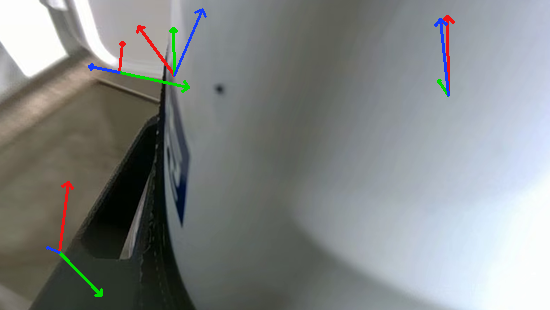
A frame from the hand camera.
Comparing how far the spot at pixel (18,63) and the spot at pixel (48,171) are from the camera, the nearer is the spot at pixel (18,63).
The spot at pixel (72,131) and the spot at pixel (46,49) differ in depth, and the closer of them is the spot at pixel (46,49).
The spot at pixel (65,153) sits 33.8 inches from the camera.
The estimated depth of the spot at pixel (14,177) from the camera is 30.8 inches.
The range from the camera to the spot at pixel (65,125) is 33.3 inches.
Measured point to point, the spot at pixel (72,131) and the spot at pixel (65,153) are 1.9 inches apart.
